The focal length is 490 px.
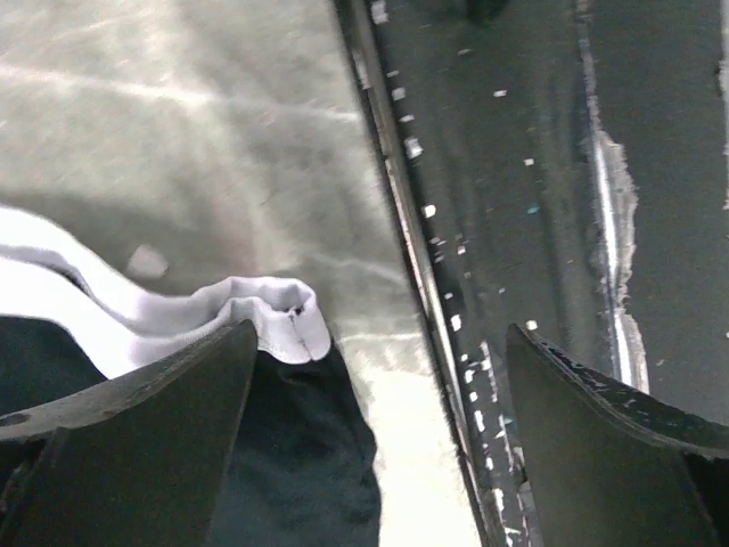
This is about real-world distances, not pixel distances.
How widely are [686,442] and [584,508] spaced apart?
3.1cm

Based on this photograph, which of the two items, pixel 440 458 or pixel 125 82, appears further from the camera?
pixel 440 458

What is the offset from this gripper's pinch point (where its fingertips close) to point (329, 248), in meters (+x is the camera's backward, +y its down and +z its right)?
(-0.006, -0.026, -0.015)

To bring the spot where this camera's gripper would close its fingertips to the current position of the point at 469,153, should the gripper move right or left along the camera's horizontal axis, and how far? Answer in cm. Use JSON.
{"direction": "right", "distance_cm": 2.9}

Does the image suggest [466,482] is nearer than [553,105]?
No

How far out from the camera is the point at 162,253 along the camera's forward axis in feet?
0.479

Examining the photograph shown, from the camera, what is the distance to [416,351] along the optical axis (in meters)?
0.171

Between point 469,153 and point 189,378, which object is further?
point 469,153

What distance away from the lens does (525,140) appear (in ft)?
0.509

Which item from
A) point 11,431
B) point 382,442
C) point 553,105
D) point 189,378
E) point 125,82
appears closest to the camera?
point 11,431

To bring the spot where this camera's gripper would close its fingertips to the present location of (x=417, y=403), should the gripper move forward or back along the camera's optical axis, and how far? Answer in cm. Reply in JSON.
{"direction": "forward", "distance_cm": 2.8}

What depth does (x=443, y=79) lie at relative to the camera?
145 mm

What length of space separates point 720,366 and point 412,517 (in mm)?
143

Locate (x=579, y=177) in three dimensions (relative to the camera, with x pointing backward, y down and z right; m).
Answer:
(-0.161, -0.033, 0.073)

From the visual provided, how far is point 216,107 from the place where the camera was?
0.138 metres

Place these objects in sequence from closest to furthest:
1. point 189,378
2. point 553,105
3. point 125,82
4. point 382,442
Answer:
point 189,378 < point 125,82 < point 553,105 < point 382,442

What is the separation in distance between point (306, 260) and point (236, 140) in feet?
0.132

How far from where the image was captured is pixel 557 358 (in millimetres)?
110

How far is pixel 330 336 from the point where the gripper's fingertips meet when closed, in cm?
2.1

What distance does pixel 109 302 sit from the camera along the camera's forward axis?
0.147m

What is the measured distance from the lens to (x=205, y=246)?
0.485 feet

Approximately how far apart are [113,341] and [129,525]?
7.2cm

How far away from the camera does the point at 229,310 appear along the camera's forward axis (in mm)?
152

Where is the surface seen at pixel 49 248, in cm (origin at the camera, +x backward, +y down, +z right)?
(-14.0, -0.7, -8.6)

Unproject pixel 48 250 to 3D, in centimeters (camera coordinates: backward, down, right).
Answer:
(-14.0, -0.6, -8.6)

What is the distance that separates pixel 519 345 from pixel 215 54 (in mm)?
113

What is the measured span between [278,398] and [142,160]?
0.082m
